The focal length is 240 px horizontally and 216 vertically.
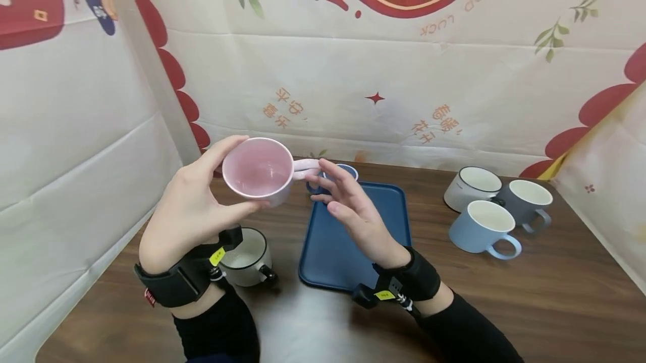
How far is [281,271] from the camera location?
461 mm

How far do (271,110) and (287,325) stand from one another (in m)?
0.514

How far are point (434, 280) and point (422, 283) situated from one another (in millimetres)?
18

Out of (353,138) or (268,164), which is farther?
(353,138)

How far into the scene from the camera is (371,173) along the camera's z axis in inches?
26.17

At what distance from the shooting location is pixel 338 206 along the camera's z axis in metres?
0.266

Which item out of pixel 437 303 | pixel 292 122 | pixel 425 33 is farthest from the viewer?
pixel 292 122

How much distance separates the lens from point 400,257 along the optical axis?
289mm

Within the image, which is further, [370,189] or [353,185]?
[370,189]

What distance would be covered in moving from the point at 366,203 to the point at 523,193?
441 mm

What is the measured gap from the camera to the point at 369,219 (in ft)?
0.911

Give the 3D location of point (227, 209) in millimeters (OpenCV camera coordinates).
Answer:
(-89, 33, 250)

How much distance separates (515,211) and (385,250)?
41.2 cm

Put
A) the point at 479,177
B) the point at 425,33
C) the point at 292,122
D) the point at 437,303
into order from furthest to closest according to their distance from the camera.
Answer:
1. the point at 292,122
2. the point at 479,177
3. the point at 425,33
4. the point at 437,303

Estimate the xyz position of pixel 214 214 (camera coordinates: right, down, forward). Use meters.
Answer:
(-0.098, 0.036, 0.237)

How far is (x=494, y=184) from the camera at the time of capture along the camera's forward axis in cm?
51.6

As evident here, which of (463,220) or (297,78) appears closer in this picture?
(463,220)

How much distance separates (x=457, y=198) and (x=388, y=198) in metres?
0.149

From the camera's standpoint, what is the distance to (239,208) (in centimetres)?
25.5

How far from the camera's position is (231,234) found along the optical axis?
286 mm

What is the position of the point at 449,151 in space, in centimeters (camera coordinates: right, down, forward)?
(36.5, -9.0, 64.5)

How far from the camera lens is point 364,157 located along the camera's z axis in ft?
2.295

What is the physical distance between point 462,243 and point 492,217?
0.287 ft
